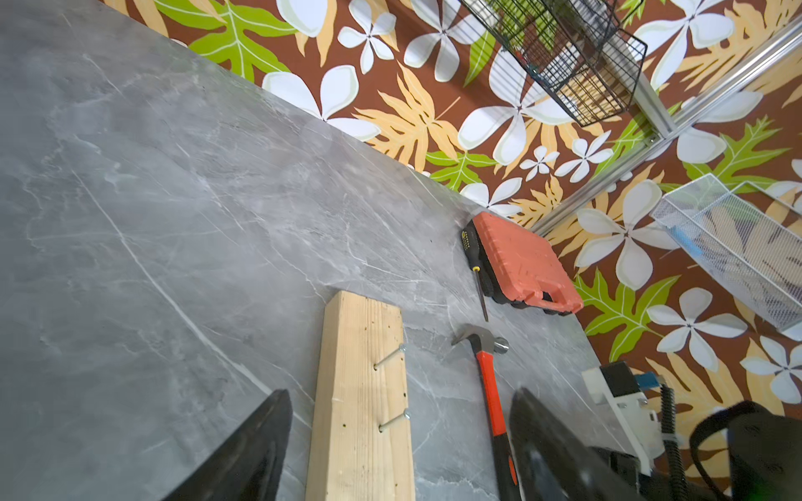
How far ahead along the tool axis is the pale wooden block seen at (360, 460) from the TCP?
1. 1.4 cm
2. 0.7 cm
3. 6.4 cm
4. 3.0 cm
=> 3.
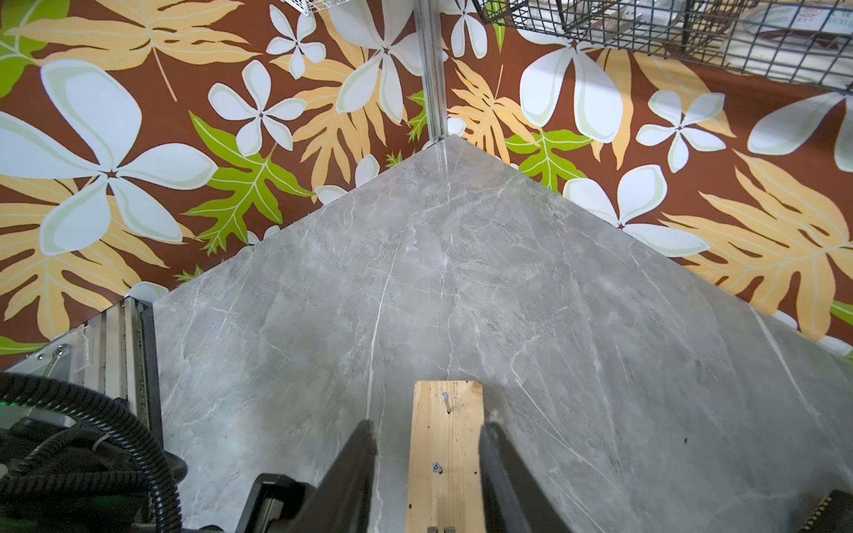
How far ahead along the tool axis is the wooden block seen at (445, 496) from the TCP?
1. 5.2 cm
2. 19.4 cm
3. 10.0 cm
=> 3.
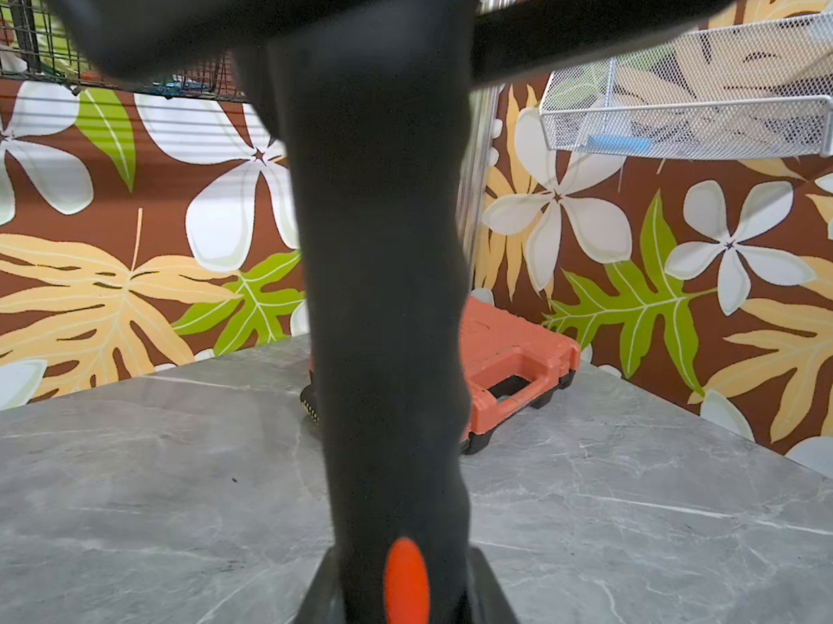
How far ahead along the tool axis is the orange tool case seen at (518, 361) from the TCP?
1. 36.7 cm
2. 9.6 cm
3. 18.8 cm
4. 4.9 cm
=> 1.
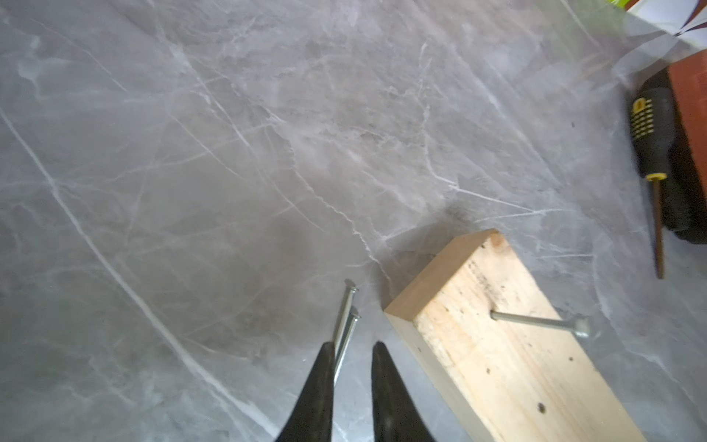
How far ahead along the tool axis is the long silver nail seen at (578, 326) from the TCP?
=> 0.6 cm
